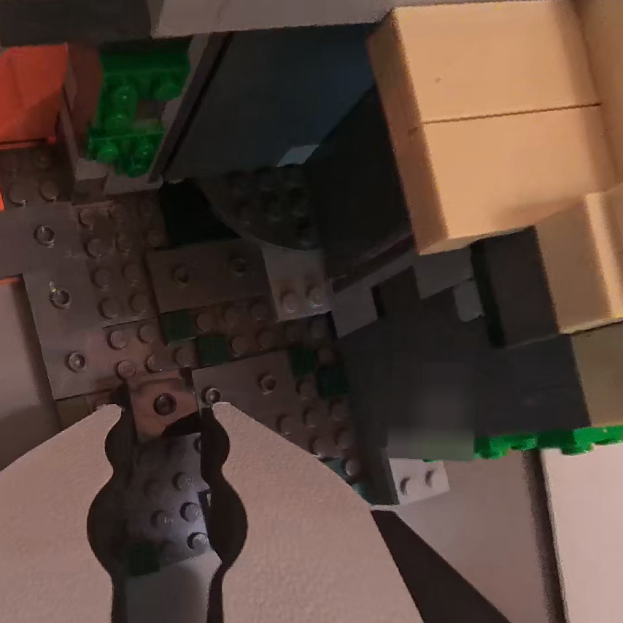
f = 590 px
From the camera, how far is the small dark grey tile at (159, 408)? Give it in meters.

0.134 m.

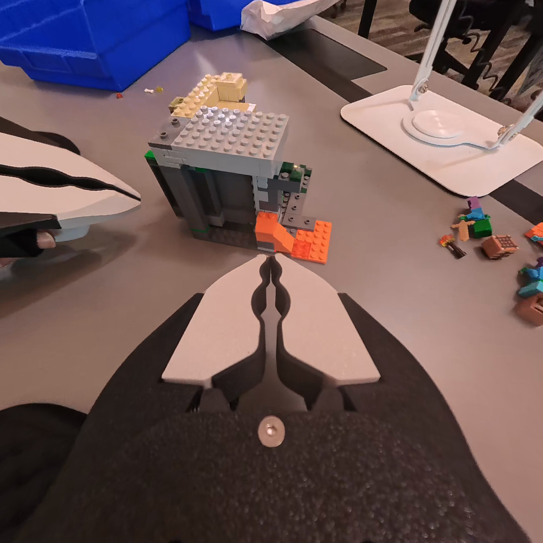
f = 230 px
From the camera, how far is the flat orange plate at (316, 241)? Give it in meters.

0.216 m.

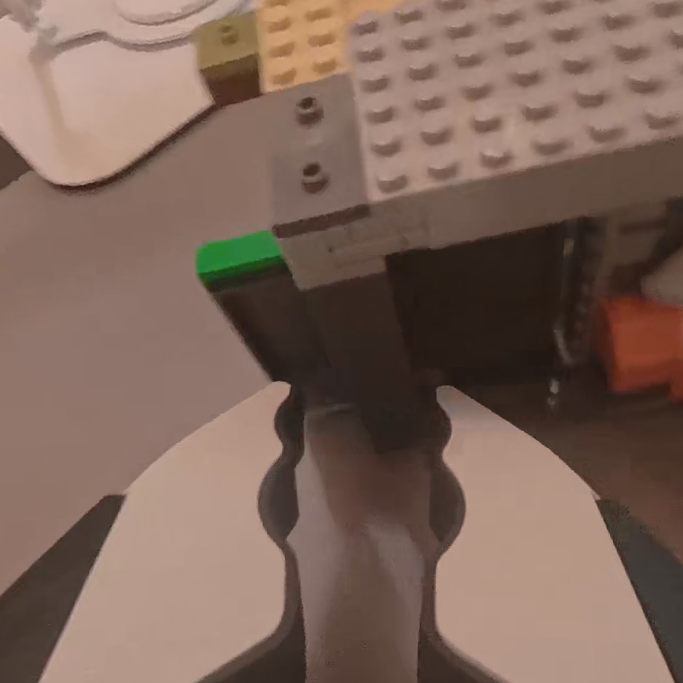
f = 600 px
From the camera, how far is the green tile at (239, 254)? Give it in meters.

0.122 m.

